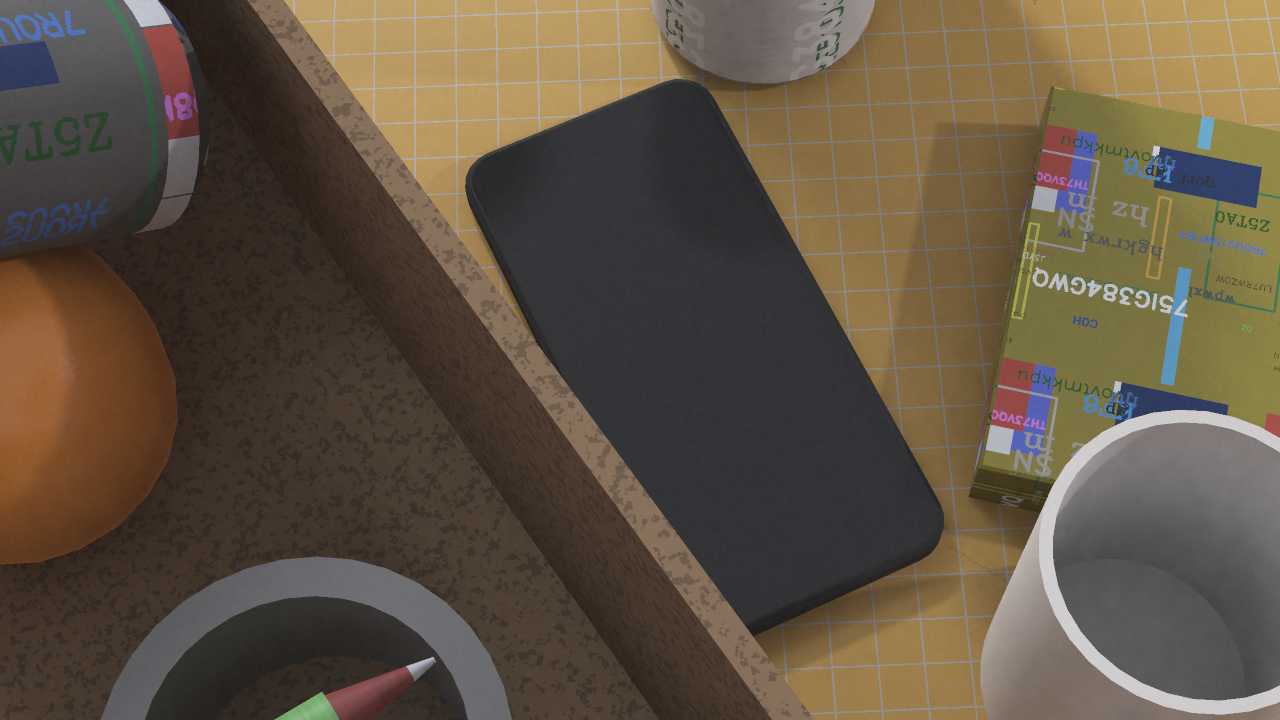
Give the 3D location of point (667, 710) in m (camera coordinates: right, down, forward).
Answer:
(0.007, 0.085, 0.533)

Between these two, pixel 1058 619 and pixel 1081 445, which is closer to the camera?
pixel 1058 619

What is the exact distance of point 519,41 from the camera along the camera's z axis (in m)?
0.64

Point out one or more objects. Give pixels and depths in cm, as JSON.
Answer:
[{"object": "phone", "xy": [705, 350], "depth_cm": 58.8}]

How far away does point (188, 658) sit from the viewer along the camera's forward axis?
0.51 meters

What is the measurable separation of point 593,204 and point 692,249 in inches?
1.20

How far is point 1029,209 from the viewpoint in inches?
23.20

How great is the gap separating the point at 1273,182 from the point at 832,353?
0.13 m

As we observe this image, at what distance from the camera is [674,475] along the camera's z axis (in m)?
0.57

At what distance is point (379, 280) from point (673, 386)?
3.30 inches

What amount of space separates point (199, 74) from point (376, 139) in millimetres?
54

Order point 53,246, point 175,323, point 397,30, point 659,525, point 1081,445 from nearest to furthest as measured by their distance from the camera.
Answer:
point 659,525, point 53,246, point 1081,445, point 175,323, point 397,30

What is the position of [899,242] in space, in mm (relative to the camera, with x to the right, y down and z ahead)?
(72, -33, 610)

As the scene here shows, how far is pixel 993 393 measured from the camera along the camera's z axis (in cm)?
56.7

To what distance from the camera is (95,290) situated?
52.4 centimetres

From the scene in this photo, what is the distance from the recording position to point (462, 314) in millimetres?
483

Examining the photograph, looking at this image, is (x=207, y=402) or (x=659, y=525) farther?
(x=207, y=402)

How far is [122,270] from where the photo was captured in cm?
60.5
